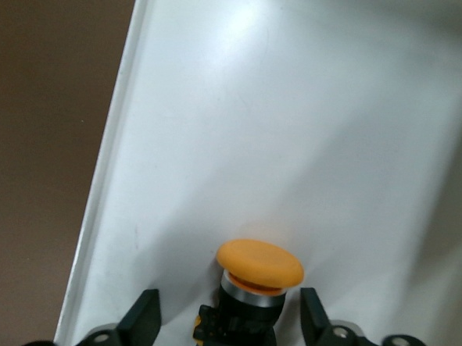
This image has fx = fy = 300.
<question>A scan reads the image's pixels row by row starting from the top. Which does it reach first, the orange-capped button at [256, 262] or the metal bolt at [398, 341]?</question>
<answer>the orange-capped button</answer>
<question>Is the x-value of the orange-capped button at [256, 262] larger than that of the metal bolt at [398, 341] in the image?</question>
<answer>no</answer>
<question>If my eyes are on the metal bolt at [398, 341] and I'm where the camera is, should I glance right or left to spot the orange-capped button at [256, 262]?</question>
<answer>left</answer>
